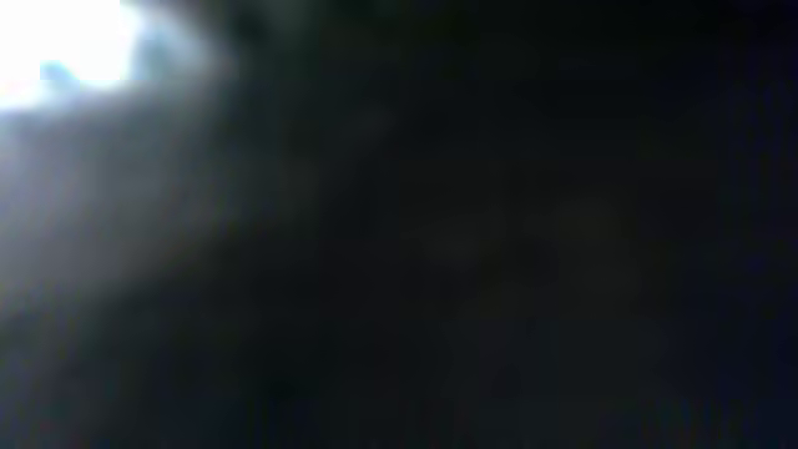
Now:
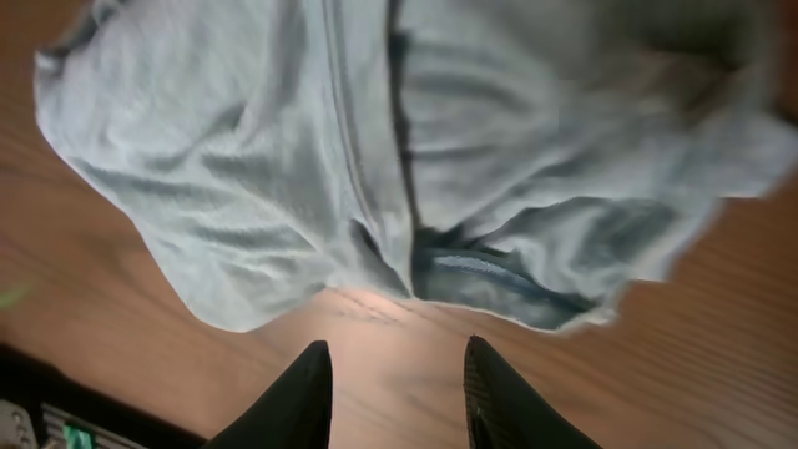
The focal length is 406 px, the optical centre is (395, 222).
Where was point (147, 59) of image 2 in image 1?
out of view
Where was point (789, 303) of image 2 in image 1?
out of view
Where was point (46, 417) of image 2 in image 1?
out of view
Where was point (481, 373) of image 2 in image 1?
on the gripper
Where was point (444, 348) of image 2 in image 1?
out of view
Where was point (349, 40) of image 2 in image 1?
out of view
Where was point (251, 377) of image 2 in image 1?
out of view
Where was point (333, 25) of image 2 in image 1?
out of view
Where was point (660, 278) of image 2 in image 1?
out of view
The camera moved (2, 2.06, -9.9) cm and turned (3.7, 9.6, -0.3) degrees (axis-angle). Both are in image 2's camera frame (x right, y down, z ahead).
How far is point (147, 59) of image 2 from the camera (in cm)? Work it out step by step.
Match in image 1: out of view, so can't triangulate
Depth ≈ 16.0 cm
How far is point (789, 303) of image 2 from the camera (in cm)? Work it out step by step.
Match in image 1: out of view, so can't triangulate
Depth ≈ 15.8 cm
